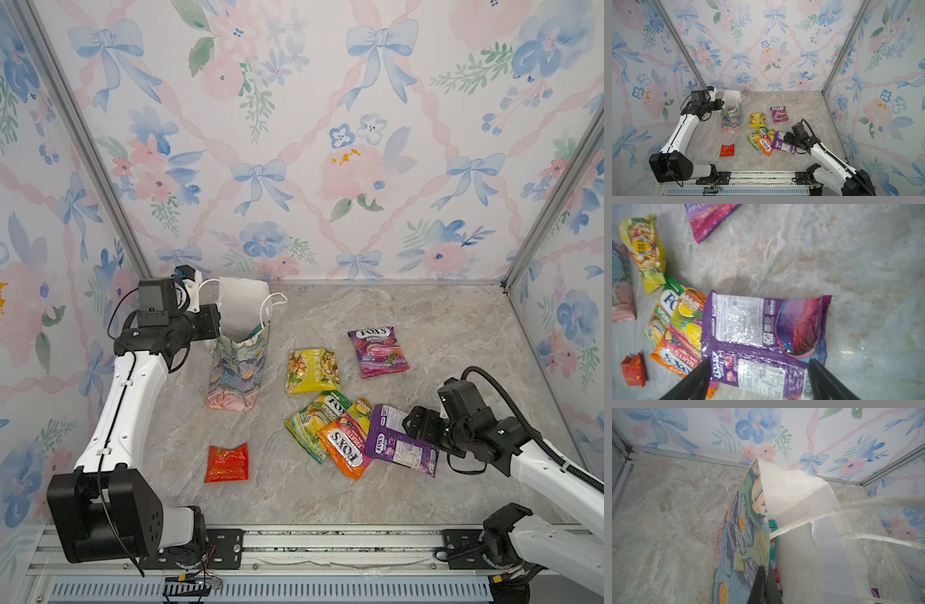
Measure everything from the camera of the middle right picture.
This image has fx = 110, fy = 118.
How far does the green packet seen at (661, 312) lie from the point of view of this shot?
A. 364 millimetres
B. 213 millimetres
C. 624 millimetres
D. 1069 millimetres
B
Tell me whether the orange packet seen at (680, 353) or the purple packet seen at (764, 326) is closer to the end effector's fingertips.
A. the purple packet
B. the orange packet
A
I need to line up with the green packet seen at (661, 312). How far sideways?
A. left by 189 millimetres
B. right by 189 millimetres
A
